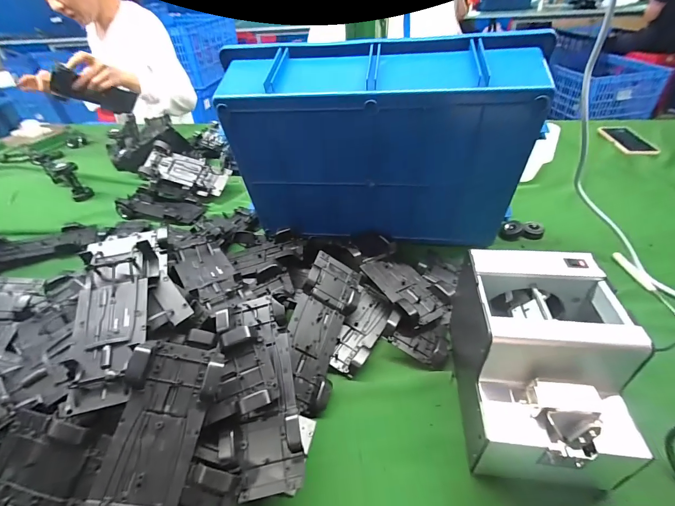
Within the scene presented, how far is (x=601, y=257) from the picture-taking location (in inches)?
22.21

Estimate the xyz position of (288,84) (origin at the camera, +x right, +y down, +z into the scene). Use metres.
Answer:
(-0.065, -0.224, 0.448)

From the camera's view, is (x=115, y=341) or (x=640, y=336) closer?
(x=640, y=336)

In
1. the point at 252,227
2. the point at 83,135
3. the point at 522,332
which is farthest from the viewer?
the point at 83,135

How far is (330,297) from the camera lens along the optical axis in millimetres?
447

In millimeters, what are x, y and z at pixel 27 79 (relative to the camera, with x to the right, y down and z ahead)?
(-1088, -607, 1177)

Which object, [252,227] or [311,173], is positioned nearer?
[311,173]

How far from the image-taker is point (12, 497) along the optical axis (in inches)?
10.55

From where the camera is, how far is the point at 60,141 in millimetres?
1073

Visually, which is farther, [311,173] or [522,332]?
[311,173]

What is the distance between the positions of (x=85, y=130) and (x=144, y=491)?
52.13 inches

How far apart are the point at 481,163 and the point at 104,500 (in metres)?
0.56

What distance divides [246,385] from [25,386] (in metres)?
0.21

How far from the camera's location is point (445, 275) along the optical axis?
0.52 metres

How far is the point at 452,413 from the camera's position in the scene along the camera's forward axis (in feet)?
1.21

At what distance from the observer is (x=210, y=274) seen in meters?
0.46

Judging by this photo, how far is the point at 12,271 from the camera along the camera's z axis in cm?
61.6

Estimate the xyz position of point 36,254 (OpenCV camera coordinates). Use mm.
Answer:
(-562, 3, 628)

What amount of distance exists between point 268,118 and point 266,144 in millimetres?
38

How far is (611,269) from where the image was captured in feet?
1.80

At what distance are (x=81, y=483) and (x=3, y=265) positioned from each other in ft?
1.80

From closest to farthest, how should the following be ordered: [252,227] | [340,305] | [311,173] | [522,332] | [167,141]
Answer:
[522,332] < [340,305] < [311,173] < [252,227] < [167,141]

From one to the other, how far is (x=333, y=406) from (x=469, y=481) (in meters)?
0.15
